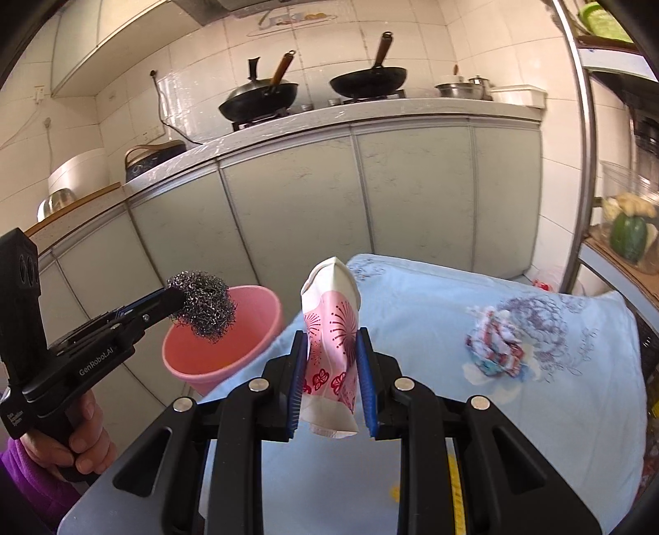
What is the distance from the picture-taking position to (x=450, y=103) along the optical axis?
57.6 cm

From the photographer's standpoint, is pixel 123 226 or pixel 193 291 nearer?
pixel 193 291

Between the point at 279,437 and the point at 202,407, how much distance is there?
1.13 inches

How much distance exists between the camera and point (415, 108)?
0.585 meters

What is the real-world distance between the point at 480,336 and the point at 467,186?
68.6cm

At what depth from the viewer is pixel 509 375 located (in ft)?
0.684

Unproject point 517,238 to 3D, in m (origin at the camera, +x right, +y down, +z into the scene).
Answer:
(0.780, -0.136, 0.843)

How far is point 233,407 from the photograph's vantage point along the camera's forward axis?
6.5 cm

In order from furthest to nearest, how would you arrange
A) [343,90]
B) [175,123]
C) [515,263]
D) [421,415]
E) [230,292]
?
[175,123] > [515,263] > [343,90] > [230,292] > [421,415]

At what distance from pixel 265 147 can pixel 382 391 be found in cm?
70.1

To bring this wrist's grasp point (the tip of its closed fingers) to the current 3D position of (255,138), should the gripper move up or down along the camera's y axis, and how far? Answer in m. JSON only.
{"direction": "up", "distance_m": 0.399}

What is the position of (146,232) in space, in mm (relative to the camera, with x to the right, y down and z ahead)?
(-635, -136, 701)

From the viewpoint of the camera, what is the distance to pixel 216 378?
0.281 meters

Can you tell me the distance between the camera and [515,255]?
2.905 feet

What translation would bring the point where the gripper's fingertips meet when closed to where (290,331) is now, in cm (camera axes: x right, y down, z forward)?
(-5.5, 4.5, 21.0)

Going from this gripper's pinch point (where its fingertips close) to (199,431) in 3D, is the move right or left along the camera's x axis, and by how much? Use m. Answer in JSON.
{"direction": "left", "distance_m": 0.042}

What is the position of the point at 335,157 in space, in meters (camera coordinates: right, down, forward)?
(0.013, -0.321, 0.661)

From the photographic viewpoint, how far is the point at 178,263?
775 mm

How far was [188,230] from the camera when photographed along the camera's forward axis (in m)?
0.721

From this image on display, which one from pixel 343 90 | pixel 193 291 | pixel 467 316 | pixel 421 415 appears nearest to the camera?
pixel 421 415

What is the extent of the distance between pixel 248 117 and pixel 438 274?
838 millimetres

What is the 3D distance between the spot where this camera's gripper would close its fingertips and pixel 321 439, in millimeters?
146

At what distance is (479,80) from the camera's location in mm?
724

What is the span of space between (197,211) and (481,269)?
1060mm

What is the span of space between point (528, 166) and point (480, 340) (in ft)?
2.944

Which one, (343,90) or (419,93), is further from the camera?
(419,93)

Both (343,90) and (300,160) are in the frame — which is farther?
(343,90)
